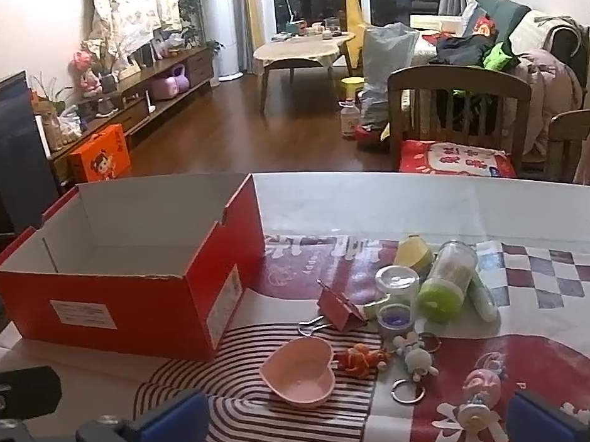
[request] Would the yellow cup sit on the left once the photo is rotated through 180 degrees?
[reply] Yes
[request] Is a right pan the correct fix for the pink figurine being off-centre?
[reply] Yes
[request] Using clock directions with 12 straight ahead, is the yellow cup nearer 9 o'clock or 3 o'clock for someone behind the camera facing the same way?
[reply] 3 o'clock
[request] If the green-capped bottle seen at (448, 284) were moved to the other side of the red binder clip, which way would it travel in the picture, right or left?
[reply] Left
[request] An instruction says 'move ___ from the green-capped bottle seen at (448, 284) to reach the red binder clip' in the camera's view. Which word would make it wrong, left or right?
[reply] Right
